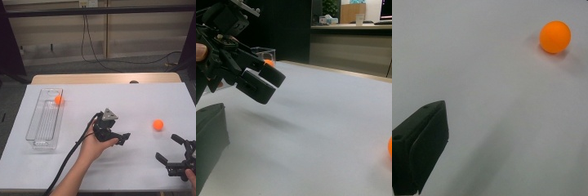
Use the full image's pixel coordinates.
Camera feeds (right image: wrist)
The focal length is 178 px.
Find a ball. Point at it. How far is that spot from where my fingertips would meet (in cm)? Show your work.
Where the fingertips would meet: at (519, 109), depth ~ 11.4 cm
Ball: at (555, 37), depth ~ 21.7 cm
Ahead = object depth - fingertip depth = 21.7 - 11.4 = 10.3 cm
Right of the fingertips ~ 5.3 cm
Down from the fingertips ~ -8.2 cm
Total distance = sqrt(ahead**2 + right**2 + down**2) = sqrt(10.3**2 + 5.3**2 + (-8.2)**2) = 14.2 cm
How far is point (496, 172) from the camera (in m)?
0.14
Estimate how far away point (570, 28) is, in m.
0.28
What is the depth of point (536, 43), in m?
0.25
